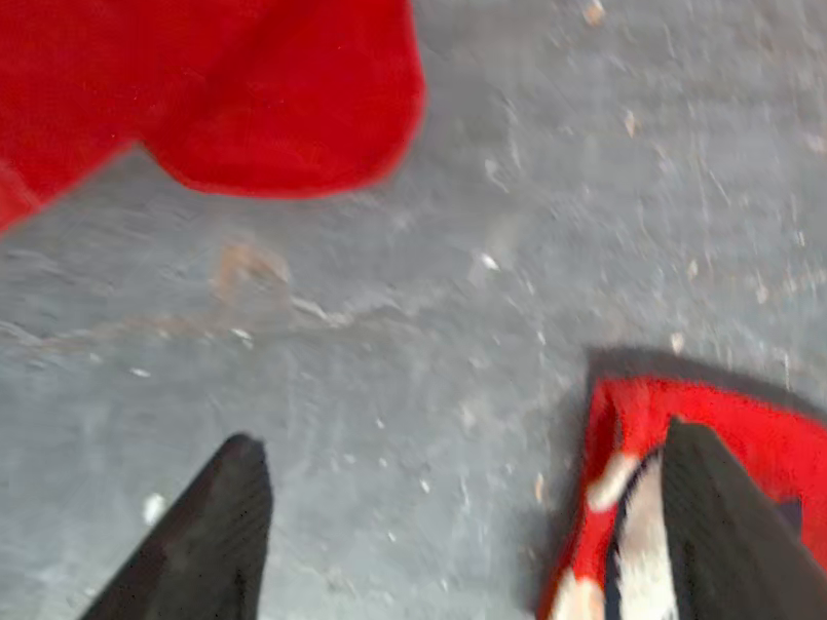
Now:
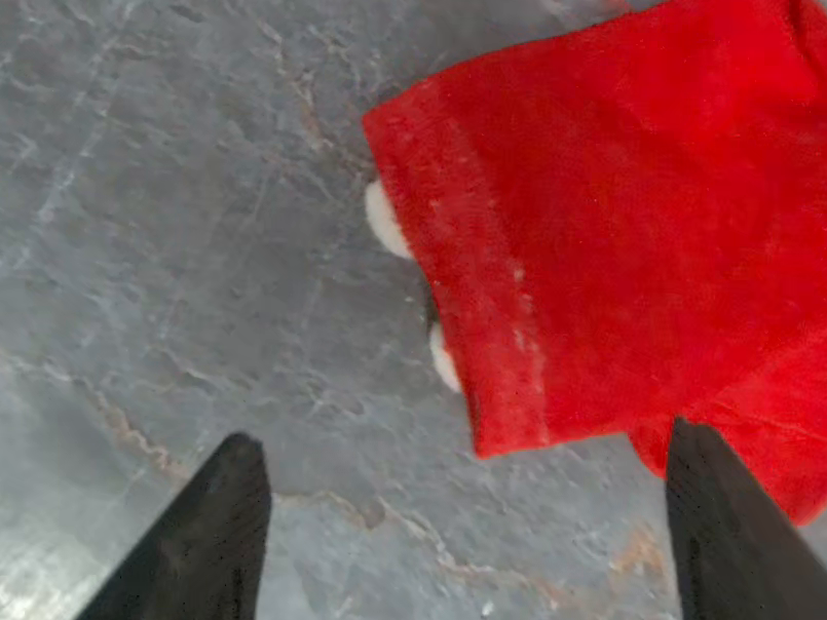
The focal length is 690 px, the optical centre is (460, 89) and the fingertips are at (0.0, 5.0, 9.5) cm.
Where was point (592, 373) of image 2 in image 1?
[37, 127]
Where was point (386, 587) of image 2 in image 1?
out of view
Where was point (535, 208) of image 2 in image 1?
out of view
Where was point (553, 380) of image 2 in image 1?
[1, 148]
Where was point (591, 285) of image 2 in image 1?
out of view
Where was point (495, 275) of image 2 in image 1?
out of view
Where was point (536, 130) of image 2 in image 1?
out of view
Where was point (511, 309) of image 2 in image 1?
out of view
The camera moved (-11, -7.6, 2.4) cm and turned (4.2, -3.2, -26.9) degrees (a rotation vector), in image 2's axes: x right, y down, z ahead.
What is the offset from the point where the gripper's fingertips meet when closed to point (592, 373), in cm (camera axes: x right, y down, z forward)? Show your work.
Match in image 1: (37, 127)
Lens distortion: small
With the camera's turn undone = (37, 127) rotated by (-4.2, 3.2, 26.9) degrees = (104, -6)
Parallax in x = 104 - 592 = -488 px
Pixels from centre = 104 - 460 = -356 px
Depth = (focal length * move right - pixels from centre * move ahead) / parallax = (690 * (-11) - (-356) * 2.4) / (-488) = (-7590 - (-854.4)) / (-488) = -6735.6 / (-488) = 13.8 cm
Right of the camera ~ 2.6 cm
Down from the camera ~ 5.3 cm
From the fingertips = (right, down, depth) - fingertips = (2.6, 5.3, 13.8) - (0.0, 5.0, 9.5) = (2.6, 0.3, 4.3) cm
Between the fingers? no
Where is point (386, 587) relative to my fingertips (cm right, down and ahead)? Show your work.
Match in image 1: out of view, so can't triangulate
Depth ~ 14.1 cm
Right of the camera ~ -1.5 cm
Down from the camera ~ 9.6 cm
From the fingertips = (right, down, depth) - fingertips = (-1.5, 9.6, 14.1) - (0.0, 5.0, 9.5) = (-1.5, 4.6, 4.6) cm
Between the fingers? no
